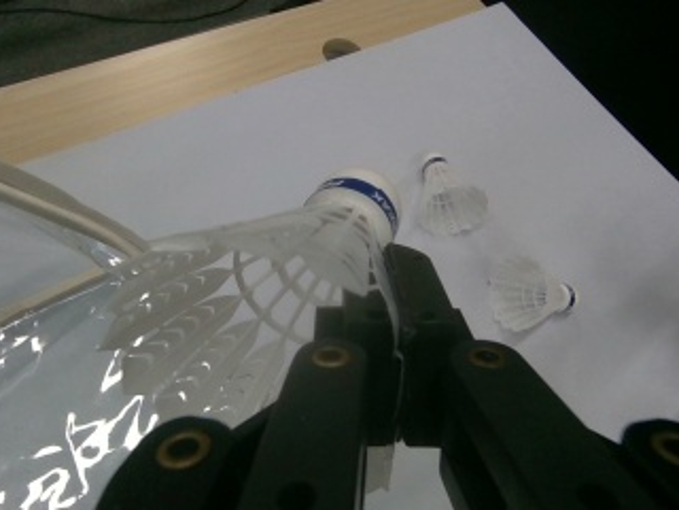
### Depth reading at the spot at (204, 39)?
493 mm

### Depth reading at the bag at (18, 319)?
322 mm

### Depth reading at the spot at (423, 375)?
80 mm

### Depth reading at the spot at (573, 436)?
54 mm

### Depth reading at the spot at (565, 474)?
49 mm

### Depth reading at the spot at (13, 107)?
407 mm

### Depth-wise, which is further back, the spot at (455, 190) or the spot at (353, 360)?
the spot at (455, 190)

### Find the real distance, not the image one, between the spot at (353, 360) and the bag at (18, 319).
340 mm

